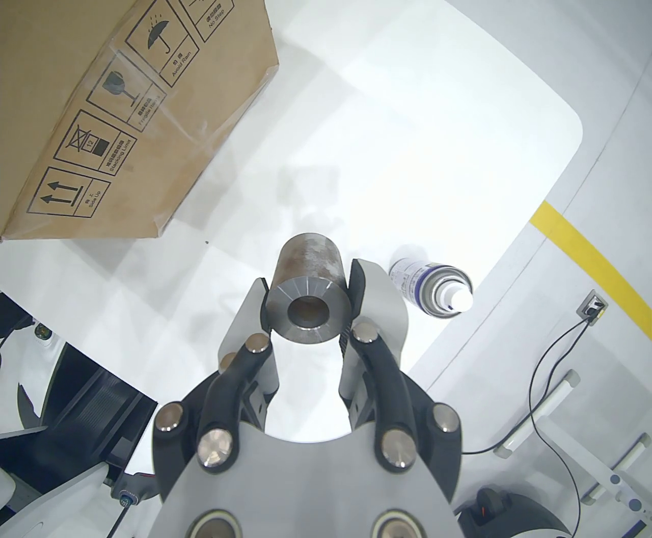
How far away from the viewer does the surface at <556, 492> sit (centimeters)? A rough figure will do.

104 centimeters

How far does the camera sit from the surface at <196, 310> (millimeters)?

307 millimeters

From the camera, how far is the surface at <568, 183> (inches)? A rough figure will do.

33 inches

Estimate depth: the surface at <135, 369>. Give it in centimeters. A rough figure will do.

32 centimeters

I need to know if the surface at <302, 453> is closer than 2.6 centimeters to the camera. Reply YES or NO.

NO

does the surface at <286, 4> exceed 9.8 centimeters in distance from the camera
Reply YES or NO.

YES

